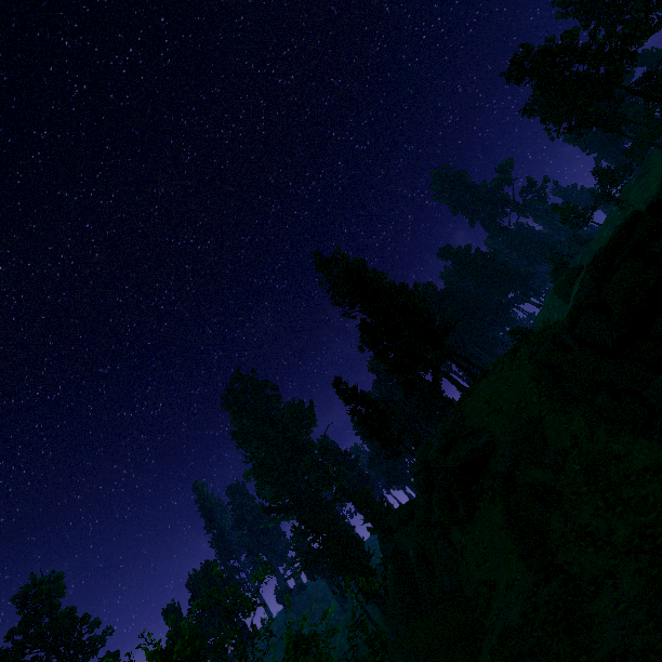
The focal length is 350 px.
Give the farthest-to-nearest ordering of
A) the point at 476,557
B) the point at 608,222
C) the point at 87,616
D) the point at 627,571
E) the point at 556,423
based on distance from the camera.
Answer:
the point at 87,616 → the point at 608,222 → the point at 476,557 → the point at 556,423 → the point at 627,571

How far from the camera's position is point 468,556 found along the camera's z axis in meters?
21.7

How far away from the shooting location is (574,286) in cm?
5716

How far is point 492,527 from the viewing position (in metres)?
18.5

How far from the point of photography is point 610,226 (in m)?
57.7

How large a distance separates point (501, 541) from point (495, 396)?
7531 mm

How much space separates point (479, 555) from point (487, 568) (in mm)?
1095

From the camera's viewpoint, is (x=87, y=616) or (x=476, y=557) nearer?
(x=476, y=557)

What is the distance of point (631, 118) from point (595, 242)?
131 ft

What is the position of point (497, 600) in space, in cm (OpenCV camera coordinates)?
(830, 1354, 1694)

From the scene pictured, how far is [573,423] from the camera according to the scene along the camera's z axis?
15526 millimetres

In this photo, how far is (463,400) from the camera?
24.6m

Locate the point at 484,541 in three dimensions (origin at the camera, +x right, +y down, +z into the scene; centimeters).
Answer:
(866, 1196, 1925)

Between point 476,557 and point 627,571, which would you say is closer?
point 627,571

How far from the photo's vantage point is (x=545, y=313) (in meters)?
73.2

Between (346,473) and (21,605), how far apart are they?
69950 millimetres

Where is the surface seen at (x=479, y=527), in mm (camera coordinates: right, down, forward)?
(8557, 11349, 19590)

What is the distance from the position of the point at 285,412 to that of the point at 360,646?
157ft

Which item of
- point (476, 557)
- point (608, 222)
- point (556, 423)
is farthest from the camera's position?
point (608, 222)

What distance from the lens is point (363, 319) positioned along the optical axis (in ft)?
144

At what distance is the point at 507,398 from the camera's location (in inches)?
762

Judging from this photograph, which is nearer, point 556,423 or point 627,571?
point 627,571

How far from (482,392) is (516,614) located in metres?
11.1
